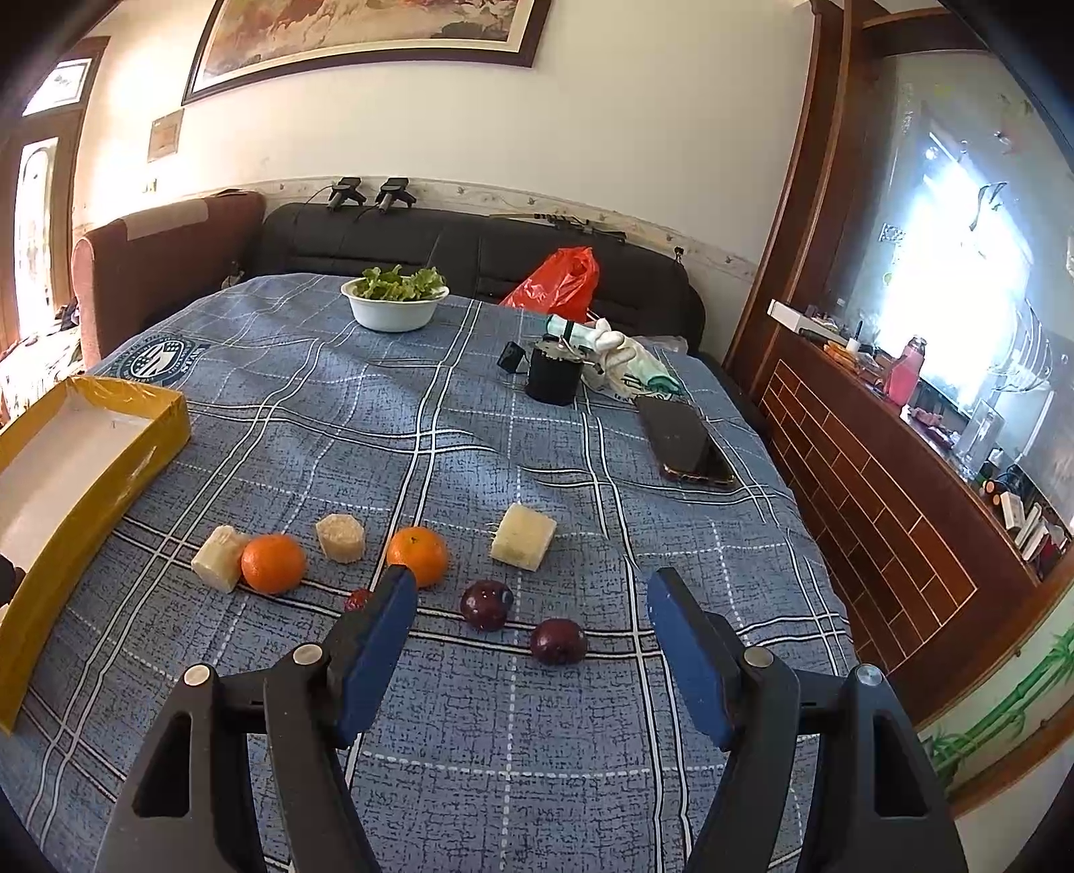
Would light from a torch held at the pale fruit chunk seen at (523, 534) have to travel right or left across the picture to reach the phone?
right

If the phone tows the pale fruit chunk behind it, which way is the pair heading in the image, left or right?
right

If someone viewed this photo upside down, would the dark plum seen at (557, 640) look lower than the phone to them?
no

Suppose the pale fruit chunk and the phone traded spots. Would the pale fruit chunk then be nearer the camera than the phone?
no

